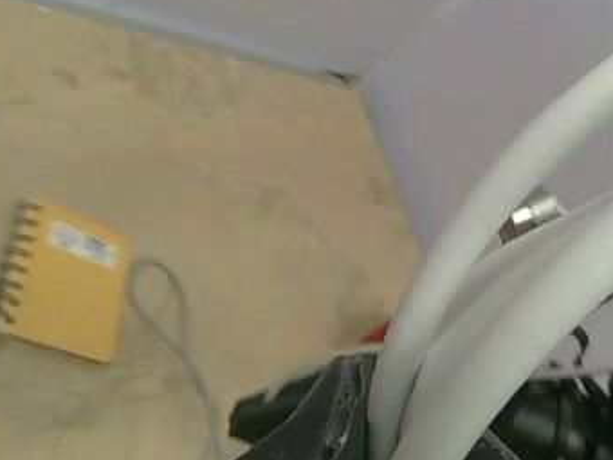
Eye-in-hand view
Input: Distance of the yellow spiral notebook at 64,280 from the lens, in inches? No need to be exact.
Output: I'd estimate 22 in.
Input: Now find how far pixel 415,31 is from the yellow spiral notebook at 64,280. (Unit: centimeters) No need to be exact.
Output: Approximately 56 cm.
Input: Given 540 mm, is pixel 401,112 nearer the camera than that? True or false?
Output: False
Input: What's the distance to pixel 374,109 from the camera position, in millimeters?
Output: It's 999 mm away.
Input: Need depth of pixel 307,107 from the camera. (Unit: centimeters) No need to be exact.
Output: The camera is 89 cm from pixel 307,107.
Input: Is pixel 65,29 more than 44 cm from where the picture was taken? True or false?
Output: True
